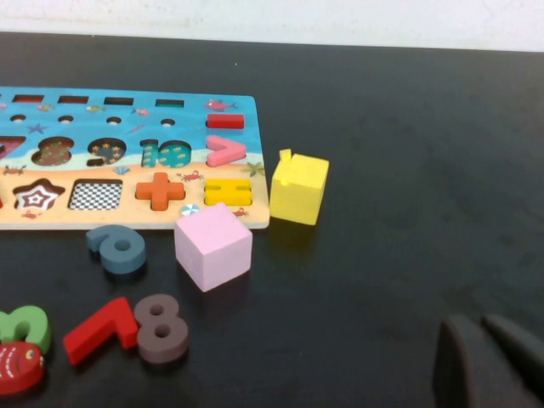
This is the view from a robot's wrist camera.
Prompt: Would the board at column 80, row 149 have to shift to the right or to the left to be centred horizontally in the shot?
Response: Right.

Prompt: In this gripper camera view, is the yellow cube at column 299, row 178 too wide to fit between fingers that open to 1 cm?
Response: Yes.

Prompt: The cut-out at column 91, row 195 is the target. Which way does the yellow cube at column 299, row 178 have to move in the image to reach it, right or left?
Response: Left.

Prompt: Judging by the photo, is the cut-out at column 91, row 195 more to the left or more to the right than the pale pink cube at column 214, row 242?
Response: Left.

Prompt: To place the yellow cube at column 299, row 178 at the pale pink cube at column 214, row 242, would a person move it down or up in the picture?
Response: Down.

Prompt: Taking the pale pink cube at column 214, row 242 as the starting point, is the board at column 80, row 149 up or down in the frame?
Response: Up.

